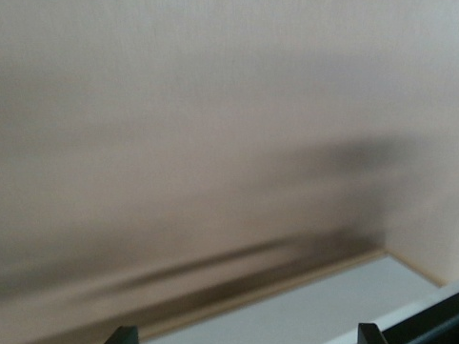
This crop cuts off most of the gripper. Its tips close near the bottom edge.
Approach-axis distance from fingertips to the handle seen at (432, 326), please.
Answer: Around 3.2 inches to go.
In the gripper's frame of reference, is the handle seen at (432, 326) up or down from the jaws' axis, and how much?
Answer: Shift 1.4 inches down.
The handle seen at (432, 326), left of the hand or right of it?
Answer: It's right for the handle seen at (432, 326).
